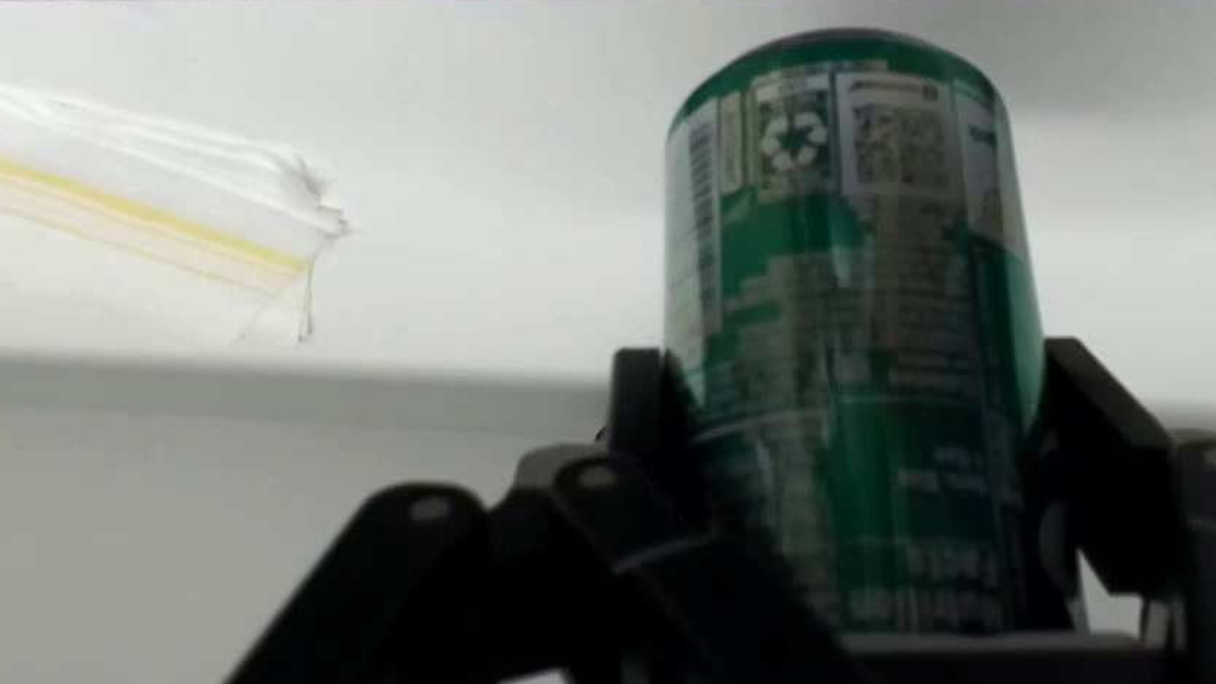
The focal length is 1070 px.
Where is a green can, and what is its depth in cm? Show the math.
Location: (852, 296)
Endpoints: (669, 356), (1039, 318)
Size in pixels = √((1039 − 669)² + (356 − 318)²) = 372 px
True size ≈ 5.2 cm
Depth = focal length × true size / size in pixels = 1070 × 5.2 / 372 = 15.0 cm
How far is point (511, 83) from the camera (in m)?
0.274
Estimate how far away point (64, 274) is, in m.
0.426
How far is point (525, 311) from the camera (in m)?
0.407
